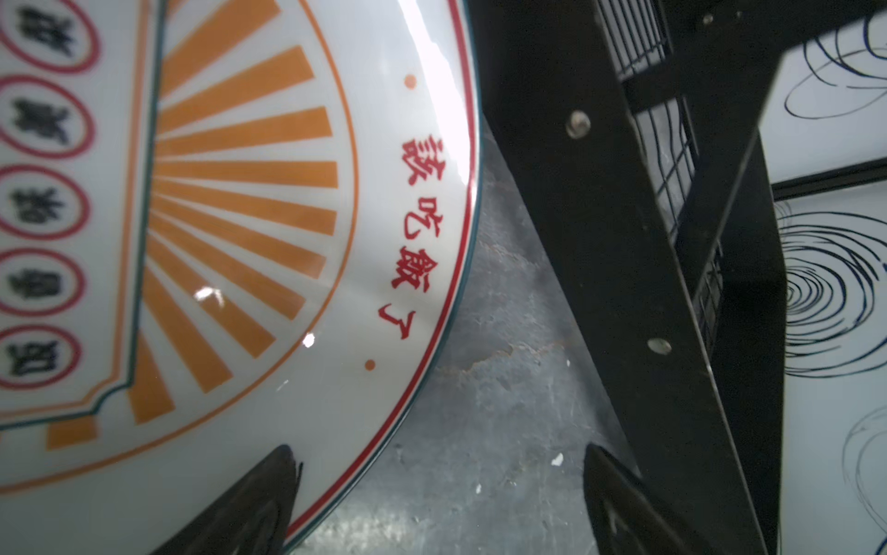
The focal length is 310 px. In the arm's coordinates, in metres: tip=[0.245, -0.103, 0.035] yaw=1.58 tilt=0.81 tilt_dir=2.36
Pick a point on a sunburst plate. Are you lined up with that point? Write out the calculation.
Sunburst plate: pixel (240, 192)
Going straight down, the gripper lands at: (399, 436)
Error right in the image ≈ -0.050 m
Error up in the image ≈ 0.074 m
Image right, in the arm's axes = (cos(yaw), sin(yaw)) = (cos(1.58), sin(1.58)) = (-0.009, 1.000)
Image up, in the arm's axes = (-sin(yaw), cos(yaw)) = (-1.000, -0.009)
Move = error right × image right + error up × image up = -0.050 × (-0.009, 1.000) + 0.074 × (-1.000, -0.009) = (-0.074, -0.051) m
Target = tip + move = (0.245, -0.103) + (-0.074, -0.051) = (0.171, -0.154) m
Distance to move = √((-0.074)² + (-0.051)²) = 0.090 m
Lined up (within 0.02 m)? 0.090 ≥ 0.02, so no
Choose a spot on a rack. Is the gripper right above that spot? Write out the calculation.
Rack: pixel (599, 241)
Going straight down, the gripper lands at: (399, 436)
Error right in the image ≈ 0.071 m
Error up in the image ≈ 0.067 m
Image right, in the arm's axes = (cos(yaw), sin(yaw)) = (cos(1.58), sin(1.58)) = (-0.009, 1.000)
Image up, in the arm's axes = (-sin(yaw), cos(yaw)) = (-1.000, -0.009)
Move = error right × image right + error up × image up = 0.071 × (-0.009, 1.000) + 0.067 × (-1.000, -0.009) = (-0.068, 0.070) m
Target = tip + move = (0.245, -0.103) + (-0.068, 0.070) = (0.177, -0.033) m
Distance to move = √((-0.068)² + 0.070²) = 0.098 m
Lined up (within 0.02 m)? 0.098 ≥ 0.02, so no
